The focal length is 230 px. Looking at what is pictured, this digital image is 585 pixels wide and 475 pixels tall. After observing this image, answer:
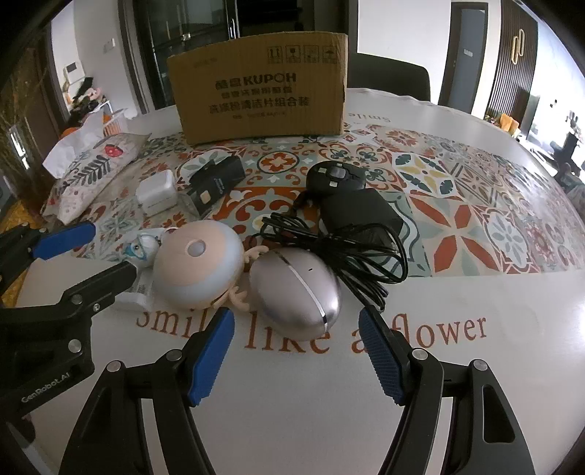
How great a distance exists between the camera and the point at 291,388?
0.381ft

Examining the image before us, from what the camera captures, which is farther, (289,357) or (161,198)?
(161,198)

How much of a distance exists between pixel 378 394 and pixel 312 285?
80 mm

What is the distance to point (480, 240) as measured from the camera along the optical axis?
0.570 feet

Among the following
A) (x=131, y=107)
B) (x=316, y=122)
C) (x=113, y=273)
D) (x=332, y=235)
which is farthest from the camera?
(x=131, y=107)

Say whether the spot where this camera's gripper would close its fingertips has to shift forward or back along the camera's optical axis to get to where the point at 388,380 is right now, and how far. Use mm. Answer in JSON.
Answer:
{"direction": "back", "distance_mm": 61}

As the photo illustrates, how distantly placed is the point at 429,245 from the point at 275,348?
151mm

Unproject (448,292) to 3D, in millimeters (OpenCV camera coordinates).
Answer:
(120, 32, 146)

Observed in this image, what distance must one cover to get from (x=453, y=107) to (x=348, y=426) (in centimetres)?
393.9

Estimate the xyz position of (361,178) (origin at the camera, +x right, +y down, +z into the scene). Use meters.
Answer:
(0.059, -0.067, 0.191)

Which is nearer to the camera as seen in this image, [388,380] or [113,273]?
[388,380]

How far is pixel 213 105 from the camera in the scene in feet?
0.79

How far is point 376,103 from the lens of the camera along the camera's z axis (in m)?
0.41

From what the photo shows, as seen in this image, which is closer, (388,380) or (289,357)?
(388,380)

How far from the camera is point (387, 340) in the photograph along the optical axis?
7.8 centimetres

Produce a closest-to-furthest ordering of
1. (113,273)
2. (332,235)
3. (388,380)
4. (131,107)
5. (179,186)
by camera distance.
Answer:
1. (388,380)
2. (113,273)
3. (332,235)
4. (179,186)
5. (131,107)

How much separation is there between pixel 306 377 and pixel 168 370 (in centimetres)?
8.5

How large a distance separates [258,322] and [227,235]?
0.06 meters

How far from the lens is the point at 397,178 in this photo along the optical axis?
22.9 cm

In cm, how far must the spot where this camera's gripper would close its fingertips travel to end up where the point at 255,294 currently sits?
2.8

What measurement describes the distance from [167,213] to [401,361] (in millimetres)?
239

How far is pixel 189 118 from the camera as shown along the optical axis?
9.92 inches

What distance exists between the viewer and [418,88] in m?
0.56

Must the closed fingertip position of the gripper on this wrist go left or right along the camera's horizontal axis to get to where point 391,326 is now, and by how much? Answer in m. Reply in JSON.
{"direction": "right", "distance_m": 0.062}

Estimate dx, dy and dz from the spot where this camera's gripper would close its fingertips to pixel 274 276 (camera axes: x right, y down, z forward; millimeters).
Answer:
(-14, -22, 2)

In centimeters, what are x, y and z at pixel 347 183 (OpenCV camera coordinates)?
(4.4, -5.8, 18.3)

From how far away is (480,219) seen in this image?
0.19 meters
